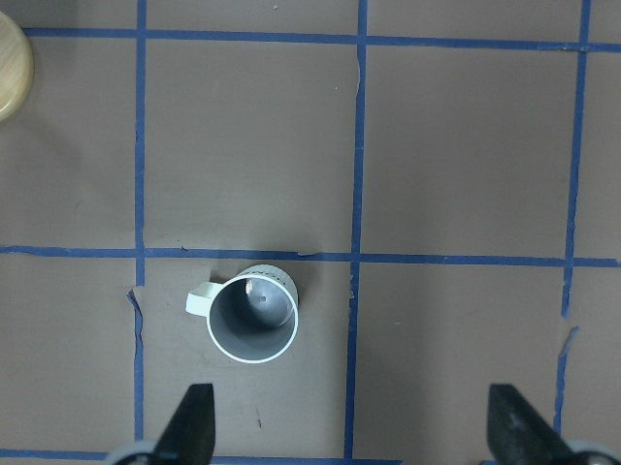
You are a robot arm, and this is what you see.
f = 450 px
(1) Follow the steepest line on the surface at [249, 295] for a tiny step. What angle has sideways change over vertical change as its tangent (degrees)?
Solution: 88
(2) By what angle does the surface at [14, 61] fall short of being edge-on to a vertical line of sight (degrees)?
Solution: 84
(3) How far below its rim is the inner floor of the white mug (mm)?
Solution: 90
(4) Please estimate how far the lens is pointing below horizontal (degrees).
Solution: 87
